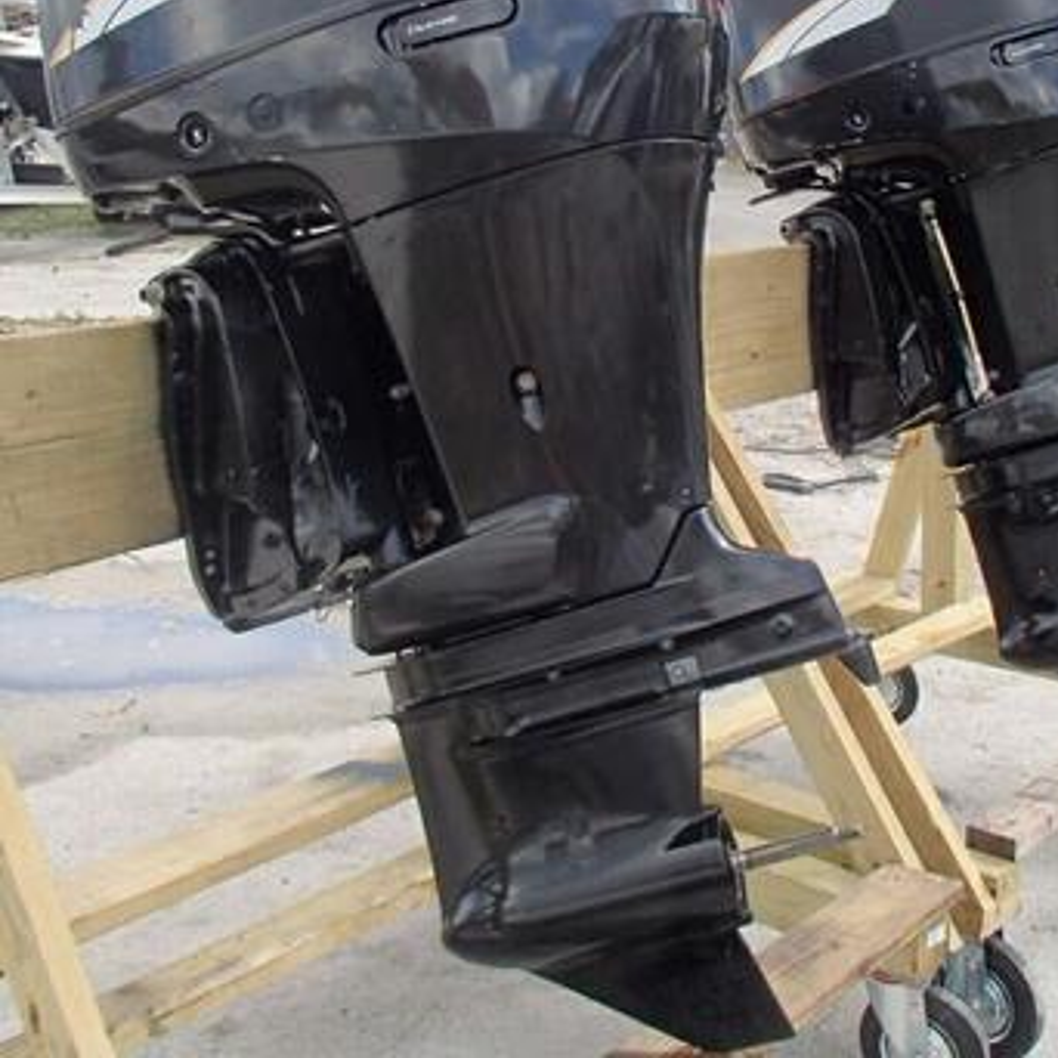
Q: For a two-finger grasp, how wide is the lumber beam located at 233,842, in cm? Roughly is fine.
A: 9 centimetres
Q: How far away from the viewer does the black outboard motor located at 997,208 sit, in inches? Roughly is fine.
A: 147 inches
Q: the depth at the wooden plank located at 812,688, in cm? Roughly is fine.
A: 378 centimetres
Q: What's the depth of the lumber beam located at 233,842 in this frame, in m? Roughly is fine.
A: 3.77 metres
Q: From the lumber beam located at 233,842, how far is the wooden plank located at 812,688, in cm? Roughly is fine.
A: 93 centimetres
